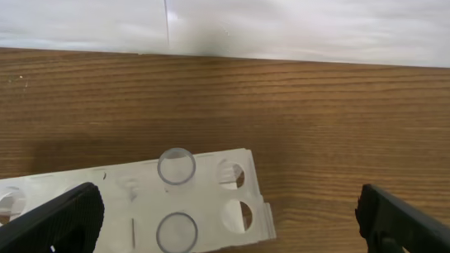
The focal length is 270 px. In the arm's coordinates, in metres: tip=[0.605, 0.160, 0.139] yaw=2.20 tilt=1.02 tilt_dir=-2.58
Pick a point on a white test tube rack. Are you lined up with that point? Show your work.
White test tube rack: at (206, 202)
Where the gripper would land if lowered straight down: (218, 224)
Offset right in the image ≈ -0.008 m
Offset up in the image ≈ 0.012 m
Image right, in the arm's axes = (cos(yaw), sin(yaw)) = (cos(2.20), sin(2.20)) = (-0.589, 0.808)
Image up, in the arm's axes = (-sin(yaw), cos(yaw)) = (-0.808, -0.589)
Move = offset right * image right + offset up * image up = -0.008 * (-0.589, 0.808) + 0.012 * (-0.808, -0.589) = (-0.005, -0.014) m
Target = tip + move = (0.605, 0.160) + (-0.005, -0.014) = (0.600, 0.146) m
Length of the move = sqrt((-0.005)^2 + (-0.014)^2) = 0.015 m
Lined up (within 0.02 m)? 0.015 < 0.02, so yes
